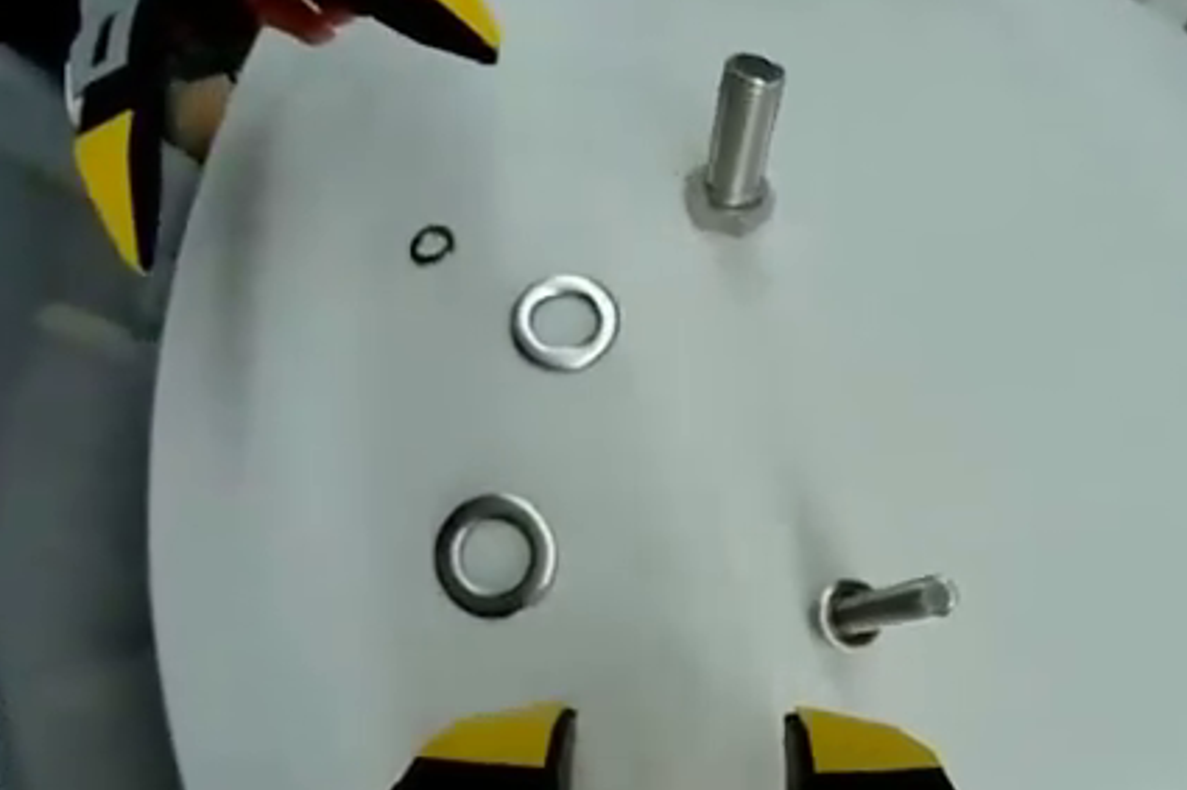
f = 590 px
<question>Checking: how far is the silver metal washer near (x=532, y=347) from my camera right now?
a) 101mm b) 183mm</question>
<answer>b)</answer>
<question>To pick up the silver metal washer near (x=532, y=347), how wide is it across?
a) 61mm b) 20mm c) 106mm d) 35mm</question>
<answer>d)</answer>
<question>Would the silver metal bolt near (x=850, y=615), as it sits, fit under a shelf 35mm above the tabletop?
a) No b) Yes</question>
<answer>a)</answer>
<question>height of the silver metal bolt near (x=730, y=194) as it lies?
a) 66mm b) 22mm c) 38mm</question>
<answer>a)</answer>
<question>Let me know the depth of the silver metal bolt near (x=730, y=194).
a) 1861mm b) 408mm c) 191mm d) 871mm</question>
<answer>c)</answer>
